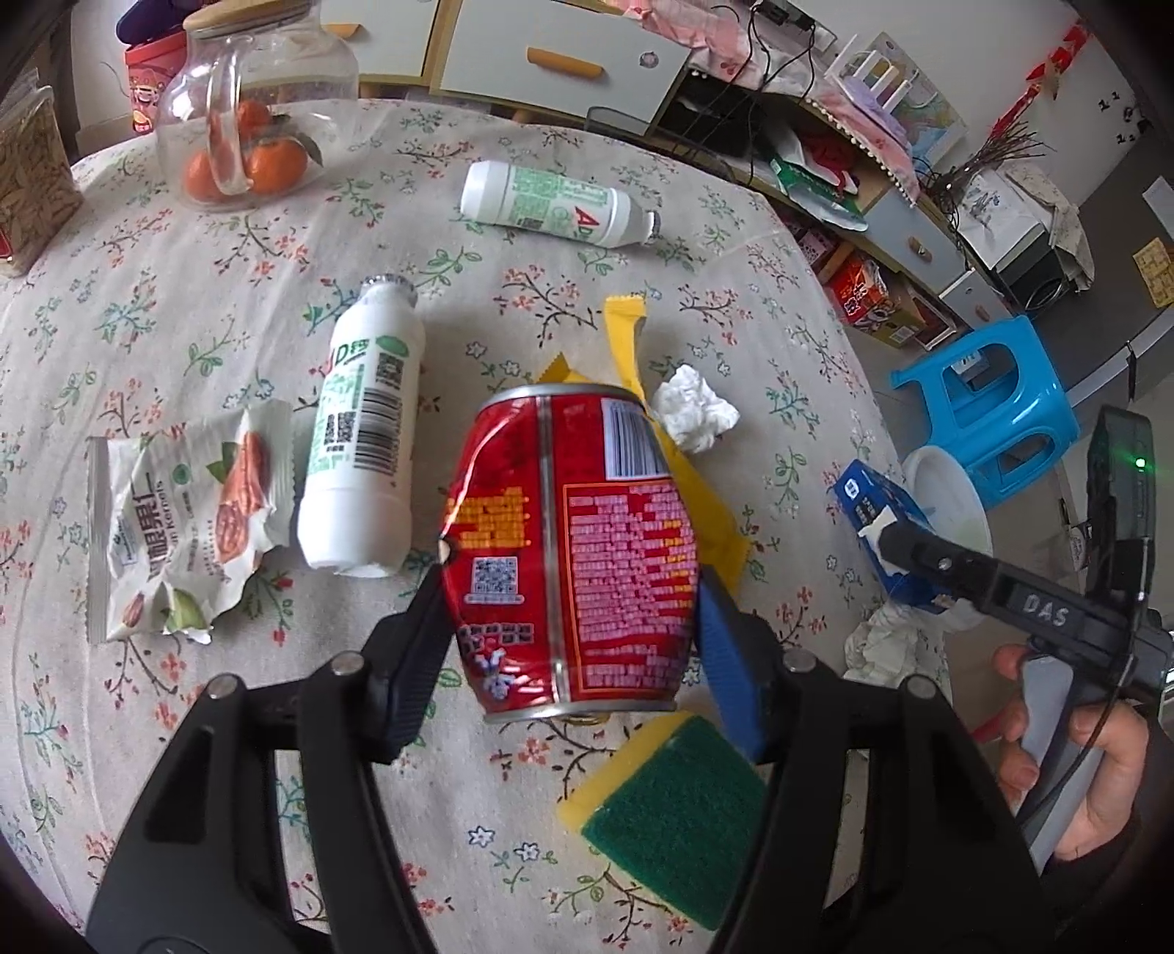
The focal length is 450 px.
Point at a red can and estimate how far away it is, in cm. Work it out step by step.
Position in the image: (573, 558)
Endpoints: (440, 556), (695, 540)
Size in pixels = √((695 - 440)² + (556 - 540)²) = 256 px
True size ≈ 6.1 cm
Distance from the camera = focal length · true size / size in pixels = 450 · 6.1 / 256 = 10.7 cm
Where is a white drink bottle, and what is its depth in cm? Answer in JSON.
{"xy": [360, 448], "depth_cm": 12.7}
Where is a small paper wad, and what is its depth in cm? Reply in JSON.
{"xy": [694, 415], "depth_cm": 19.6}
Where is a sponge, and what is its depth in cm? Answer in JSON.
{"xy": [676, 793], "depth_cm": 11.6}
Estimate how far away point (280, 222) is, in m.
0.18
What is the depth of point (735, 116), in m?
0.60
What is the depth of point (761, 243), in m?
0.34
